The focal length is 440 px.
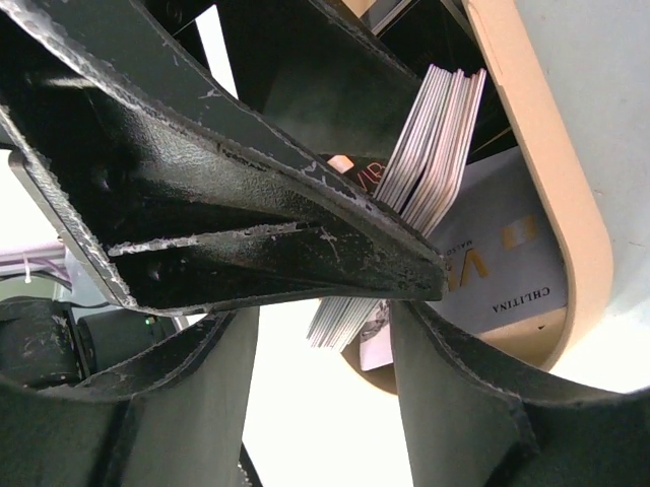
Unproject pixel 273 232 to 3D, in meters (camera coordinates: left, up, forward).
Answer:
(0.012, 0.003, 0.104)

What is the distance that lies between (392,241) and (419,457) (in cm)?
4.9

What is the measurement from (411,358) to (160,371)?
5.9cm

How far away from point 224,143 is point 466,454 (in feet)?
0.22

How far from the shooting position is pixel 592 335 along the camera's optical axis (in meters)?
0.14

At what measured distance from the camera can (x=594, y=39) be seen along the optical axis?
135mm

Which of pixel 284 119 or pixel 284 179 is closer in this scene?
pixel 284 179

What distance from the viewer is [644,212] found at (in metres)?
0.13

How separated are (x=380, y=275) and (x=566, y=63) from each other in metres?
0.10

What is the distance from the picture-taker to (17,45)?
76mm

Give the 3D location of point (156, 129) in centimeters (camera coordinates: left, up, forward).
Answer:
(3.5, 2.4, 9.2)

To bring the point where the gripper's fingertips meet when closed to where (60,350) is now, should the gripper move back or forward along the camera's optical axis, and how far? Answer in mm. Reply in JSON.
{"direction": "forward", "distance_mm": 190}

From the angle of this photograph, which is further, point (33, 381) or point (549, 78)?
point (33, 381)

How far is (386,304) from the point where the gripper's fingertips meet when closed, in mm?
24

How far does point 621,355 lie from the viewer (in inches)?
5.48

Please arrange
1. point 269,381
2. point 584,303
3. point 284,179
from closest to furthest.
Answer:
1. point 284,179
2. point 584,303
3. point 269,381

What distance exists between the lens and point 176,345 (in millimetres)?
91

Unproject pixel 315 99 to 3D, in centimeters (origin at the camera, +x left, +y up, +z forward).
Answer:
(0.3, 4.8, 14.6)

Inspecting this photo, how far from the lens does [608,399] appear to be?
0.04 m

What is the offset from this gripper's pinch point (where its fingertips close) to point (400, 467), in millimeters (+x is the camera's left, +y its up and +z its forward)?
(-38, -95, 67)

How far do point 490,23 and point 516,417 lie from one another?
0.371 ft

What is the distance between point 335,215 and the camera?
9.8 centimetres

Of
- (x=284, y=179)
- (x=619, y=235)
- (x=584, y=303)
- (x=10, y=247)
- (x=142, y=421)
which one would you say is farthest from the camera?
(x=10, y=247)

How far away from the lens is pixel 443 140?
0.10 metres

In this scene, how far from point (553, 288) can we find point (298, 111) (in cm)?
9.8

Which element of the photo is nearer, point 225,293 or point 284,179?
point 284,179

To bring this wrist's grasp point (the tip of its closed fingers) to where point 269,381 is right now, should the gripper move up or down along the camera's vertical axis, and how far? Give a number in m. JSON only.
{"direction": "down", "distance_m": 0.077}
